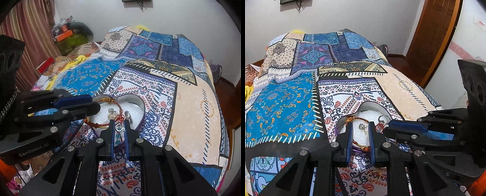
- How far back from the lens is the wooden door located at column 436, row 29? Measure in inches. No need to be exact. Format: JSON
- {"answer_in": 46}
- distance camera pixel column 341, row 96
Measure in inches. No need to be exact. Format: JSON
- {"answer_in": 9}
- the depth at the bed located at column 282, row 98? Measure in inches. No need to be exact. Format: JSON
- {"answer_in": 7}
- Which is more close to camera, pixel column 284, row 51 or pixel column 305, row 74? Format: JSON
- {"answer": "pixel column 305, row 74"}
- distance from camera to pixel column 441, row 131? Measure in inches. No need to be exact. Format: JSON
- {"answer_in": 4}
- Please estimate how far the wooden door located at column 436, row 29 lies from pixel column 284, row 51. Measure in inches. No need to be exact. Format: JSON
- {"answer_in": 81}
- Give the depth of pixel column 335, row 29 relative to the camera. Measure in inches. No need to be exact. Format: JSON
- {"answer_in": 45}
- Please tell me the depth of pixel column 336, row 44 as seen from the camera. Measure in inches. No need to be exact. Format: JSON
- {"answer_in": 24}
